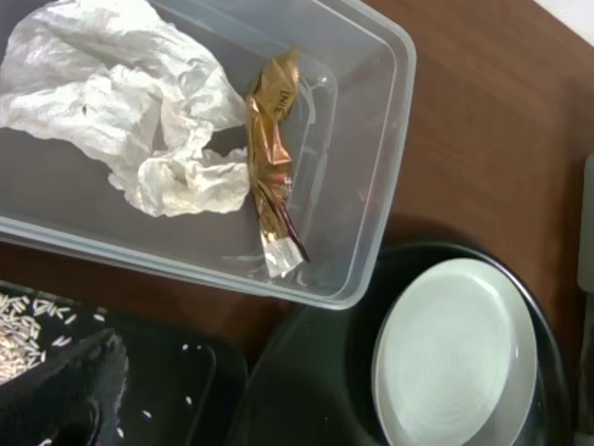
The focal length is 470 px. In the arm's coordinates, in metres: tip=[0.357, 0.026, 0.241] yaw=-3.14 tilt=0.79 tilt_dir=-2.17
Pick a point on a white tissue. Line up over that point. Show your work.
White tissue: at (105, 74)
Spot straight below the gripper: (165, 292)
Gap right in the picture ≈ -0.049 m
Gap up in the picture ≈ 0.124 m
Picture right, in the arm's axes = (cos(yaw), sin(yaw)) = (cos(-3.14), sin(-3.14)) = (-1.000, -0.002)
Picture up, in the arm's axes = (-sin(yaw), cos(yaw)) = (0.002, -1.000)
Move = gap right · picture right + gap up · picture up = -0.049 · (-1.000, -0.002) + 0.124 · (0.002, -1.000) = (0.049, -0.124) m
Goal = tip + move = (0.357, 0.026) + (0.049, -0.124) = (0.406, -0.098) m
Distance to move = √(0.049² + (-0.124)²) = 0.133 m
Lined up before moving (within 0.02 m)? 0.133 ≥ 0.02, so no
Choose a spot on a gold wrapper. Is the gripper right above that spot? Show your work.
Gold wrapper: at (272, 98)
Spot straight below the gripper: (165, 292)
Gap right in the picture ≈ 0.055 m
Gap up in the picture ≈ 0.135 m
Picture right, in the arm's axes = (cos(yaw), sin(yaw)) = (cos(-3.14), sin(-3.14)) = (-1.000, -0.002)
Picture up, in the arm's axes = (-sin(yaw), cos(yaw)) = (0.002, -1.000)
Move = gap right · picture right + gap up · picture up = 0.055 · (-1.000, -0.002) + 0.135 · (0.002, -1.000) = (-0.055, -0.135) m
Goal = tip + move = (0.357, 0.026) + (-0.055, -0.135) = (0.302, -0.109) m
Distance to move = √((-0.055)² + (-0.135)²) = 0.146 m
Lined up (within 0.02 m)? 0.146 ≥ 0.02, so no
